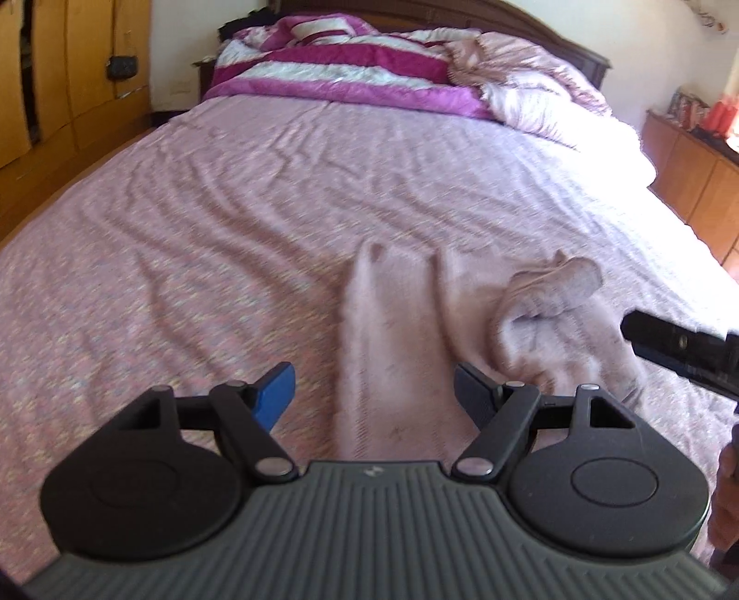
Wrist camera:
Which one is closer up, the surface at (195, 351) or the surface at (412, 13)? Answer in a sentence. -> Checking the surface at (195, 351) against the surface at (412, 13), the one with less depth is the surface at (195, 351).
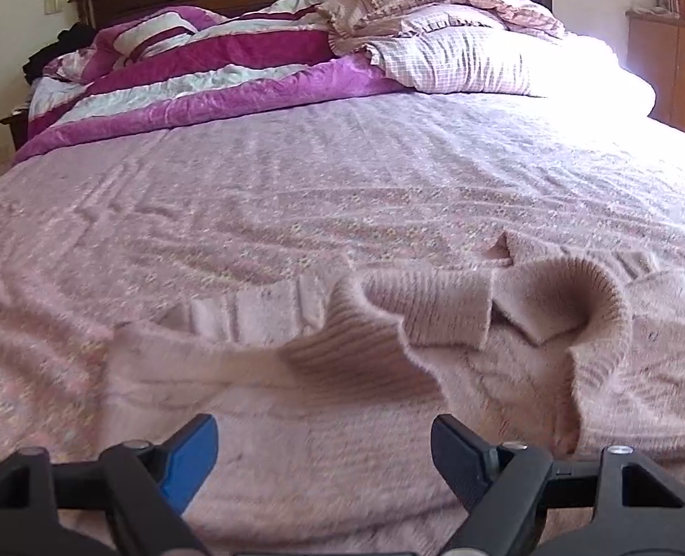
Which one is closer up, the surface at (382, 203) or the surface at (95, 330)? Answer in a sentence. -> Checking the surface at (382, 203) against the surface at (95, 330), the one with less depth is the surface at (95, 330).
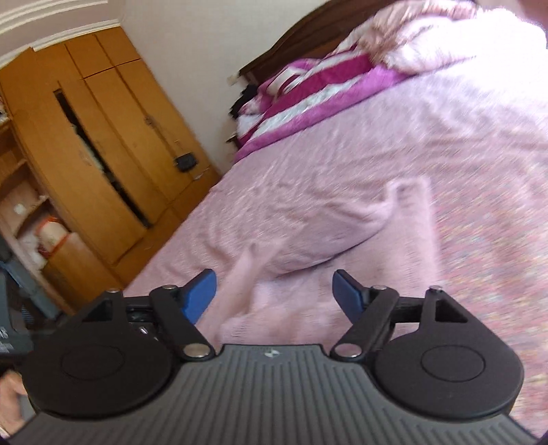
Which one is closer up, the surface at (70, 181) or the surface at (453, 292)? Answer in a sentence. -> Checking the surface at (70, 181) against the surface at (453, 292), the one with less depth is the surface at (453, 292).
